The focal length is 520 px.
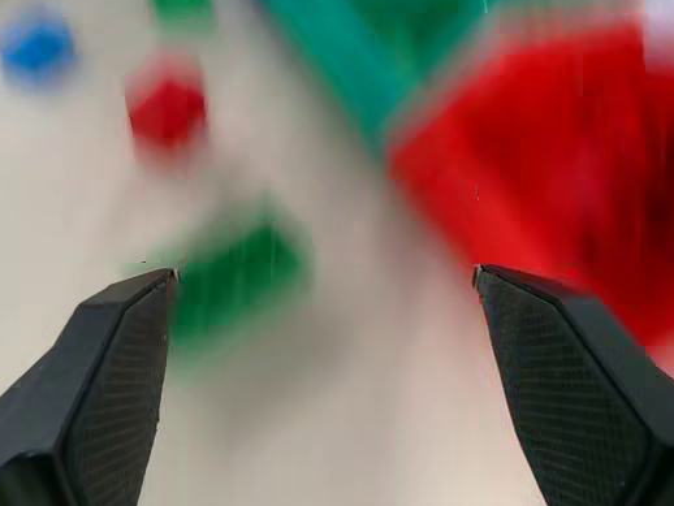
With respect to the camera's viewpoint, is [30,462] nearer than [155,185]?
Yes

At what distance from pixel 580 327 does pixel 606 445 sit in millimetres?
15

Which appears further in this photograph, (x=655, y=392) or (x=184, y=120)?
(x=184, y=120)

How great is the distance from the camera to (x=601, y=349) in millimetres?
69

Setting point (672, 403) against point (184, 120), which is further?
point (184, 120)

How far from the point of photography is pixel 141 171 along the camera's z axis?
8.86 inches

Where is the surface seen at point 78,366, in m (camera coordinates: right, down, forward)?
(-0.032, 0.014, 0.063)

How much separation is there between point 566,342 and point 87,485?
65mm

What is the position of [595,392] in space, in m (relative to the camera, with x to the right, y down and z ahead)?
(0.033, 0.018, 0.067)

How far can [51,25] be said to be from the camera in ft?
0.778

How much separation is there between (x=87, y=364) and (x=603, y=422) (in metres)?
0.065

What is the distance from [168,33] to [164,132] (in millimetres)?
97

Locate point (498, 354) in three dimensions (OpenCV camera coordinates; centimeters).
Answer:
(3.0, 1.9, 9.8)

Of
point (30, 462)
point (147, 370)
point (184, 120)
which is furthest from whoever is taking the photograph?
point (184, 120)

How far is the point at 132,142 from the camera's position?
232mm

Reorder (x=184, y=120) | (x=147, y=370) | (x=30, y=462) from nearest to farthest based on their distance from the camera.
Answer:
(x=30, y=462), (x=147, y=370), (x=184, y=120)

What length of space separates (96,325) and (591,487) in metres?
0.069

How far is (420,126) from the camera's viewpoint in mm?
192

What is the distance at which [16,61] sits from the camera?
23.2 centimetres

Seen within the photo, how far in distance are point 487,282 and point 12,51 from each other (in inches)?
9.59

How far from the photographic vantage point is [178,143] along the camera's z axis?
22.2 centimetres

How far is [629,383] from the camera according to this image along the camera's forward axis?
0.065 meters

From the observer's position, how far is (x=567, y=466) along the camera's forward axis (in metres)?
0.073
